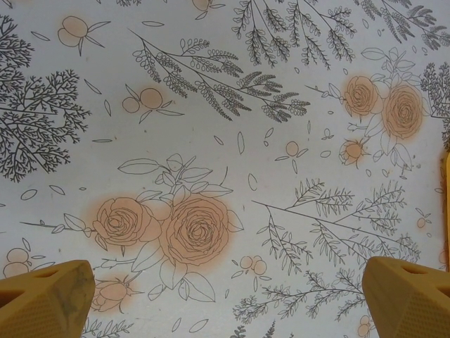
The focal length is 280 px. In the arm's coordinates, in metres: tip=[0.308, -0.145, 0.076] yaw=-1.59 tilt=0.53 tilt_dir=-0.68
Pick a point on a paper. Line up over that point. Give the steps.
Paper: pixel (226, 153)
Spot straight below the gripper: (188, 227)
Gap right in the image: about 0.023 m
Gap up in the image: about 0.041 m
Image right, in the arm's axes = (cos(yaw), sin(yaw)) = (cos(-1.59), sin(-1.59)) = (-0.019, -1.000)
Image up, in the arm's axes = (-sin(yaw), cos(yaw)) = (1.000, -0.019)
Move = gap right * image right + gap up * image up = 0.023 * (-0.019, -1.000) + 0.041 * (1.000, -0.019) = (0.041, -0.024) m
Goal = tip + move = (0.308, -0.145) + (0.041, -0.024) = (0.349, -0.169) m
Length of the move = sqrt(0.041^2 + (-0.024)^2) = 0.048 m
Already lined up (within 0.02 m)? 0.048 >= 0.02, so no
